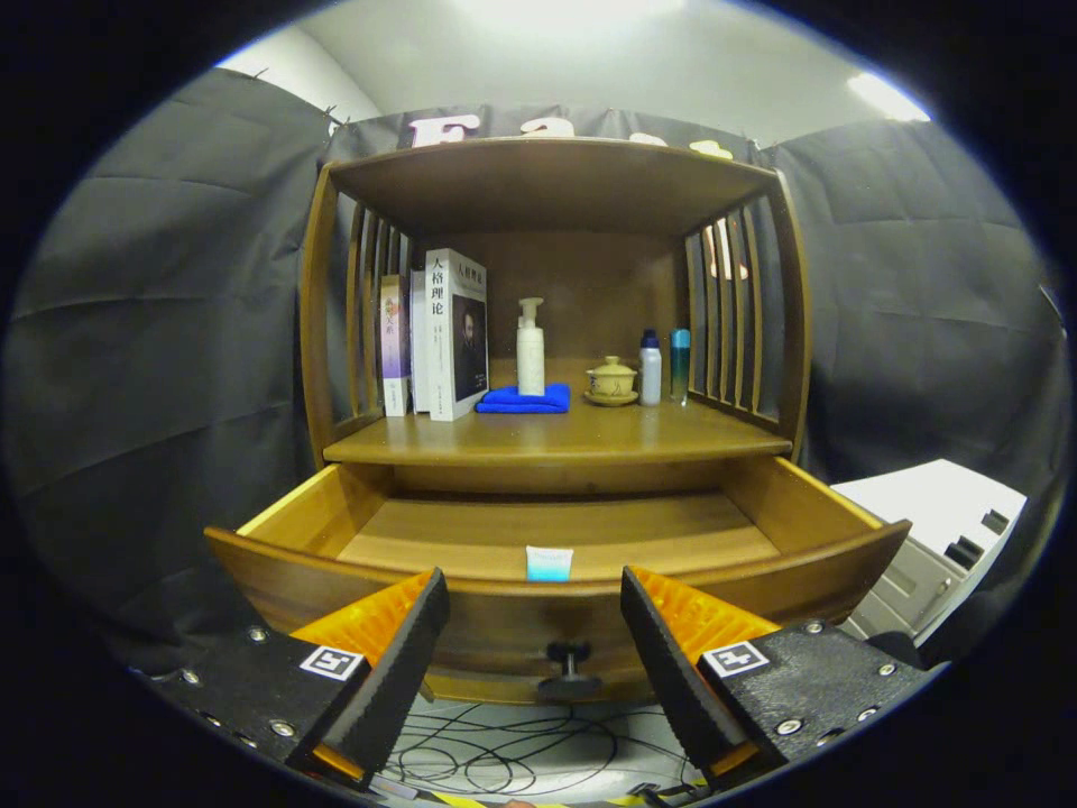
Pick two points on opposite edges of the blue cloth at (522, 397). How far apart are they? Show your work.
Actual span ≈ 13.1 cm
Edges: (482, 397), (569, 397)
Apparent span = 569 − 482 = 87 px
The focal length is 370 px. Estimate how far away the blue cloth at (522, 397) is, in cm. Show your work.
Distance from the camera = focal length × actual span / apparent span = 370 × 13.1 / 87 = 55.7 cm
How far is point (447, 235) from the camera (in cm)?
60.9
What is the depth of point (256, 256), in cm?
71.1
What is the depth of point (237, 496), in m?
0.692
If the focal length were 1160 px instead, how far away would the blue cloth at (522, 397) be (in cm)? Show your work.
Distance from the camera = focal length × actual span / apparent span = 1160 × 13.1 / 87 = 174.7 cm
